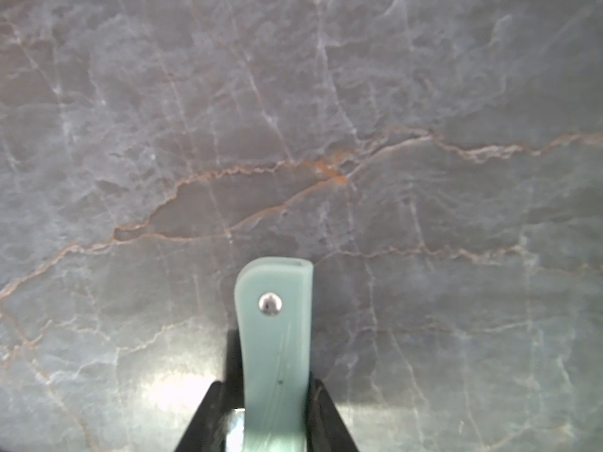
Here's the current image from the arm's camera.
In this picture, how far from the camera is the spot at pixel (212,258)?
Approximately 8.7 cm.

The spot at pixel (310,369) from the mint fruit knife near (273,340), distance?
Approximately 1.7 cm.

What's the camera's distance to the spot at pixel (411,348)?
Approximately 9.4 cm.

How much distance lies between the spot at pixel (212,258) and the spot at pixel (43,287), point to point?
Approximately 5.9 cm.

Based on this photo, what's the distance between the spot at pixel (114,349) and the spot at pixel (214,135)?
Approximately 7.4 cm.

